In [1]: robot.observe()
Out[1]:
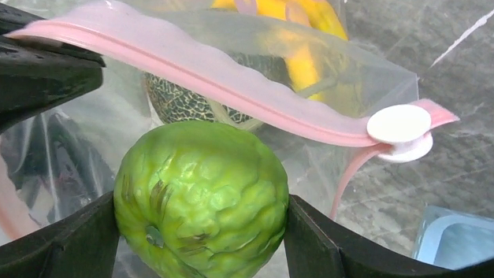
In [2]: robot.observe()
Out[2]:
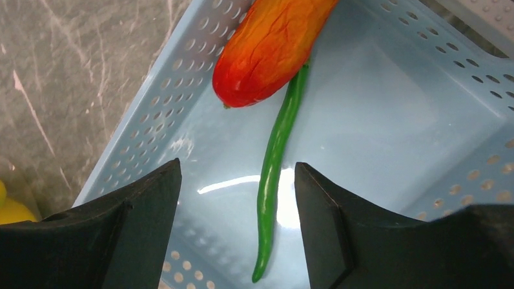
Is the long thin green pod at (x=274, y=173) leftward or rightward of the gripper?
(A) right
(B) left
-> A
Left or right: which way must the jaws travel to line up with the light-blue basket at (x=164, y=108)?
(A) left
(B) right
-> A
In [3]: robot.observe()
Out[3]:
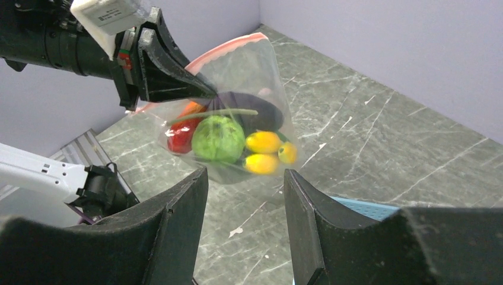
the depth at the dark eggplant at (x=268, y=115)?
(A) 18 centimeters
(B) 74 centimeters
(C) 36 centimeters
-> C
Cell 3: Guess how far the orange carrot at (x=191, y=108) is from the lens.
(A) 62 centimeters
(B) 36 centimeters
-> B
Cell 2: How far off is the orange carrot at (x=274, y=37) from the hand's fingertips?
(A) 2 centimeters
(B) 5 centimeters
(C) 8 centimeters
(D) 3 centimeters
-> C
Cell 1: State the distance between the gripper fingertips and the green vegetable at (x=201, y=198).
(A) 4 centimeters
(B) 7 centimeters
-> A
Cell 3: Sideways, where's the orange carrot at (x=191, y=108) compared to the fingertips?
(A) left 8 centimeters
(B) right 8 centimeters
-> A
